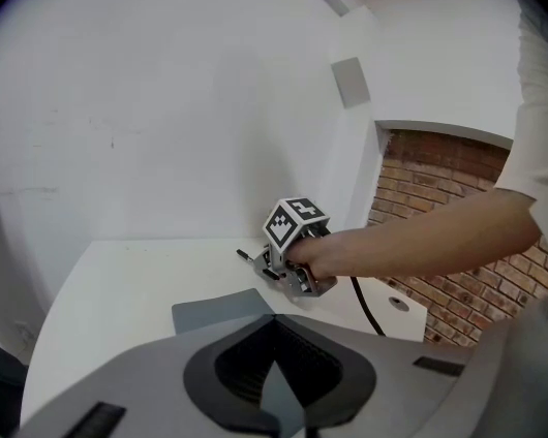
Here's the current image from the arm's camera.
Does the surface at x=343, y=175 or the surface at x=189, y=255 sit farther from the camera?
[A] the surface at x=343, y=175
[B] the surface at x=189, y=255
A
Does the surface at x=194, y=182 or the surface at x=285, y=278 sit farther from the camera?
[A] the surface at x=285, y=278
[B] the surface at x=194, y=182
B
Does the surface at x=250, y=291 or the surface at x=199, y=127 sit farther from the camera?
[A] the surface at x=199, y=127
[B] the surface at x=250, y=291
A
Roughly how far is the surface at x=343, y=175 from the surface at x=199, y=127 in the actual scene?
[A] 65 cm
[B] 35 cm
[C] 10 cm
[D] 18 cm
A
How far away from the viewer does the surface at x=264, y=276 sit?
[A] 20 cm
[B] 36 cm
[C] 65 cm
B
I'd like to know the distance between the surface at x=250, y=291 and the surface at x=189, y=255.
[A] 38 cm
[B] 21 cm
B
